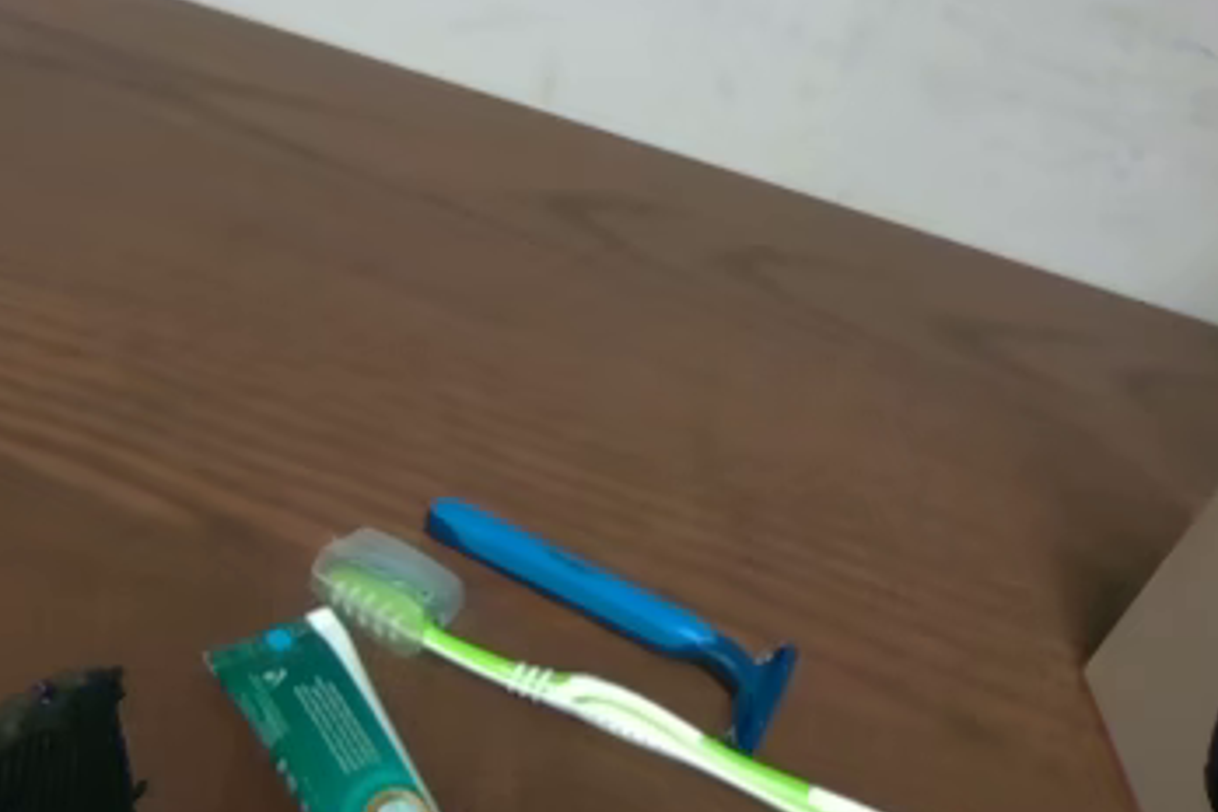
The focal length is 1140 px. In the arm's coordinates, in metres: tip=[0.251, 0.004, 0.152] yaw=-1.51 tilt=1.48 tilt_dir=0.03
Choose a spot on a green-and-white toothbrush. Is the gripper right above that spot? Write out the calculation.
Green-and-white toothbrush: at (379, 607)
Spot straight below the gripper: below the image
Gap right in the image ≈ -0.021 m
Gap up in the image ≈ 0.148 m
Image right, in the arm's axes = (cos(yaw), sin(yaw)) = (cos(-1.51), sin(-1.51)) = (0.061, -0.998)
Image up, in the arm's axes = (-sin(yaw), cos(yaw)) = (0.998, 0.061)
Move = gap right * image right + gap up * image up = -0.021 * (0.061, -0.998) + 0.148 * (0.998, 0.061) = (0.146, 0.030) m
Target = tip + move = (0.251, 0.004) + (0.146, 0.030) = (0.397, 0.034) m
Distance to move = sqrt(0.146^2 + 0.030^2) = 0.149 m
Lined up (within 0.02 m)? 0.149 >= 0.02, so no
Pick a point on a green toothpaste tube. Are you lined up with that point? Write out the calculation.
Green toothpaste tube: at (295, 680)
Spot straight below the gripper: below the image
Gap right in the image ≈ -0.036 m
Gap up in the image ≈ 0.121 m
Image right, in the arm's axes = (cos(yaw), sin(yaw)) = (cos(-1.51), sin(-1.51)) = (0.061, -0.998)
Image up, in the arm's axes = (-sin(yaw), cos(yaw)) = (0.998, 0.061)
Move = gap right * image right + gap up * image up = -0.036 * (0.061, -0.998) + 0.121 * (0.998, 0.061) = (0.119, 0.043) m
Target = tip + move = (0.251, 0.004) + (0.119, 0.043) = (0.370, 0.047) m
Distance to move = sqrt(0.119^2 + 0.043^2) = 0.127 m
Lined up (within 0.02 m)? 0.127 >= 0.02, so no
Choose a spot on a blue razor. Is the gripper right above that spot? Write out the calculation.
Blue razor: at (474, 530)
Spot straight below the gripper: below the image
Gap right in the image ≈ -0.001 m
Gap up in the image ≈ 0.184 m
Image right, in the arm's axes = (cos(yaw), sin(yaw)) = (cos(-1.51), sin(-1.51)) = (0.061, -0.998)
Image up, in the arm's axes = (-sin(yaw), cos(yaw)) = (0.998, 0.061)
Move = gap right * image right + gap up * image up = -0.001 * (0.061, -0.998) + 0.184 * (0.998, 0.061) = (0.184, 0.012) m
Target = tip + move = (0.251, 0.004) + (0.184, 0.012) = (0.435, 0.016) m
Distance to move = sqrt(0.184^2 + 0.012^2) = 0.184 m
Lined up (within 0.02 m)? 0.184 >= 0.02, so no
